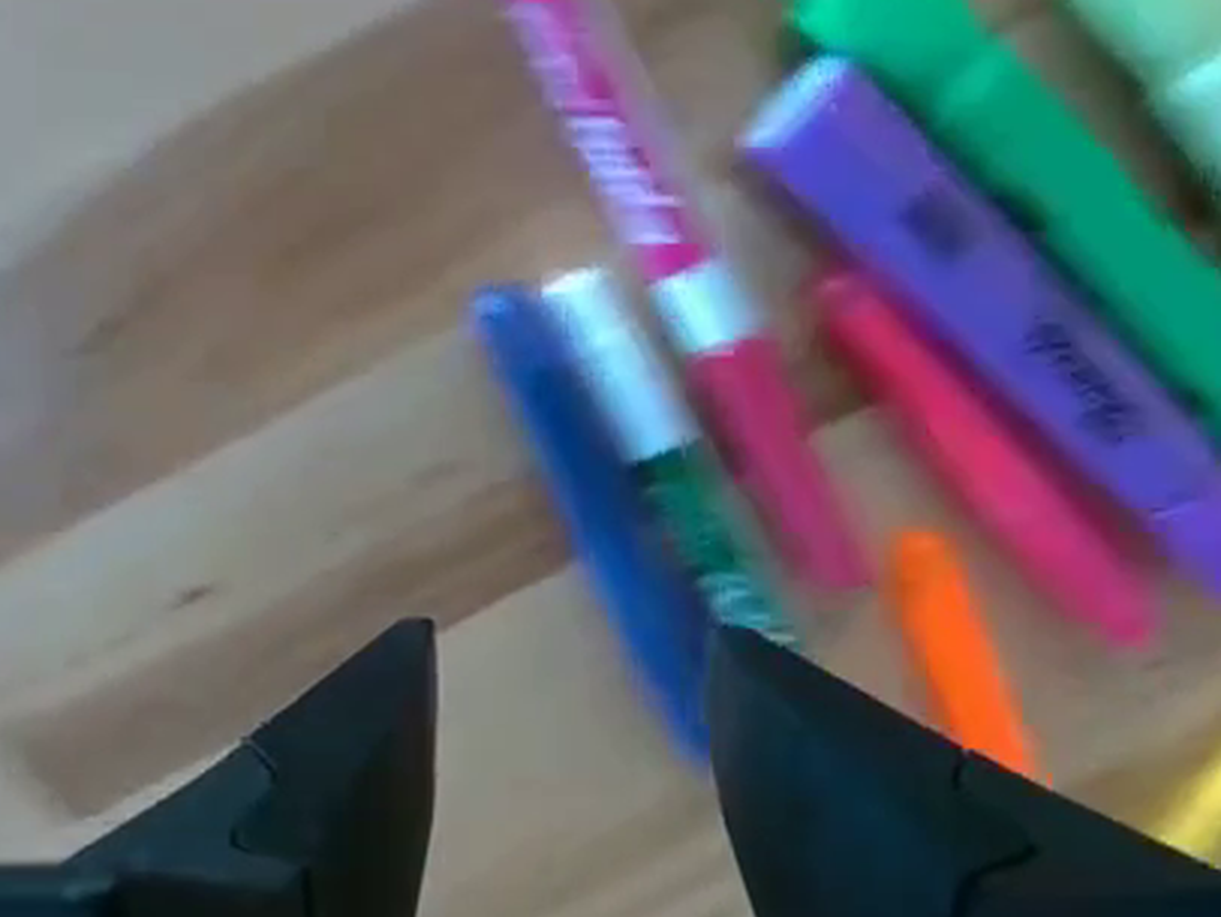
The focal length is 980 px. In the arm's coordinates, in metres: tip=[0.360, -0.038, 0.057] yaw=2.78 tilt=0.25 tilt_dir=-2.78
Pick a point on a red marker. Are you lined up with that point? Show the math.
Red marker: at (557, 13)
Spot straight below the gripper: (501, 563)
Offset right in the image ~ 0.006 m
Offset up in the image ~ 0.083 m
Image right, in the arm's axes = (cos(yaw), sin(yaw)) = (cos(2.78), sin(2.78)) = (-0.935, 0.354)
Image up, in the arm's axes = (-sin(yaw), cos(yaw)) = (-0.354, -0.935)
Move = offset right * image right + offset up * image up = 0.006 * (-0.935, 0.354) + 0.083 * (-0.354, -0.935) = (-0.035, -0.075) m
New position = tip + move = (0.360, -0.038) + (-0.035, -0.075) = (0.325, -0.113) m
Length of the move = sqrt((-0.035)**2 + (-0.075)**2) = 0.083 m
Lined up (within 0.02 m)? 0.083 >= 0.02, so no
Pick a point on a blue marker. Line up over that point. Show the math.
Blue marker: at (651, 602)
Spot straight below the gripper: (501, 563)
Offset right in the image ~ 0.023 m
Offset up in the image ~ -0.005 m
Image right, in the arm's axes = (cos(yaw), sin(yaw)) = (cos(2.78), sin(2.78)) = (-0.935, 0.354)
Image up, in the arm's axes = (-sin(yaw), cos(yaw)) = (-0.354, -0.935)
Move = offset right * image right + offset up * image up = 0.023 * (-0.935, 0.354) + (-0.005) * (-0.354, -0.935) = (-0.020, 0.013) m
New position = tip + move = (0.360, -0.038) + (-0.020, 0.013) = (0.340, -0.025) m
Length of the move = sqrt((-0.020)**2 + 0.013**2) = 0.024 m
Lined up before the move (within 0.02 m)? 0.024 >= 0.02, so no
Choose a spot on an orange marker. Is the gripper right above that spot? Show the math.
Orange marker: at (951, 644)
Spot straight below the gripper: (501, 563)
Offset right in the image ~ 0.078 m
Offset up in the image ~ -0.016 m
Image right, in the arm's axes = (cos(yaw), sin(yaw)) = (cos(2.78), sin(2.78)) = (-0.935, 0.354)
Image up, in the arm's axes = (-sin(yaw), cos(yaw)) = (-0.354, -0.935)
Move = offset right * image right + offset up * image up = 0.078 * (-0.935, 0.354) + (-0.016) * (-0.354, -0.935) = (-0.067, 0.043) m
New position = tip + move = (0.360, -0.038) + (-0.067, 0.043) = (0.293, 0.005) m
Length of the move = sqrt((-0.067)**2 + 0.043**2) = 0.080 m
Lined up (within 0.02 m)? 0.080 >= 0.02, so no
